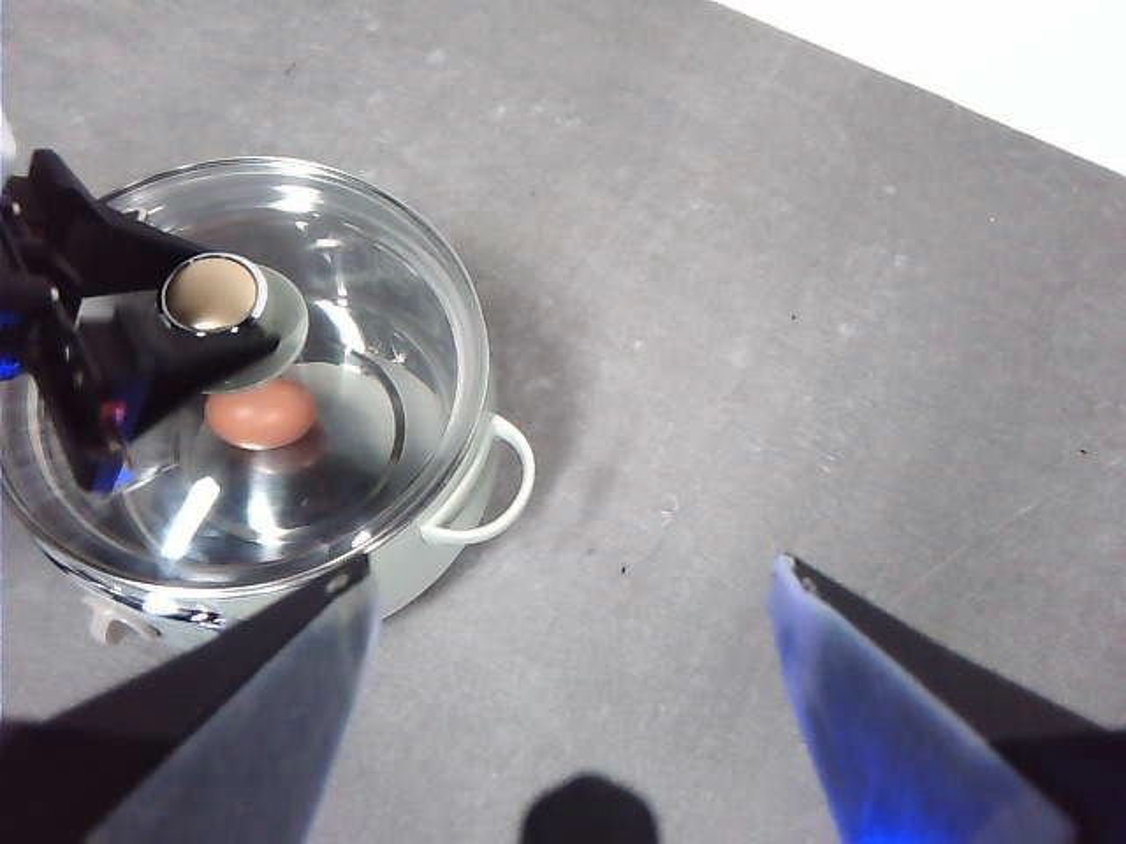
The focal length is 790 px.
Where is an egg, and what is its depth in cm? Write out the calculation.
Pixel: (271, 414)
Opposite edges: (211, 429), (315, 403)
Apparent size = √((315 − 211)² + (429 − 403)²) = 107 px
Physical size ≈ 5.7 cm
Depth = focal length × physical size / apparent size = 790 × 5.7 / 107 = 42.1 cm
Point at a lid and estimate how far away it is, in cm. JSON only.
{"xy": [373, 298], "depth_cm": 47.5}
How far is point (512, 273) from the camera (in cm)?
59.0
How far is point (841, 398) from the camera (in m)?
0.570
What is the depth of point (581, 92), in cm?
67.3
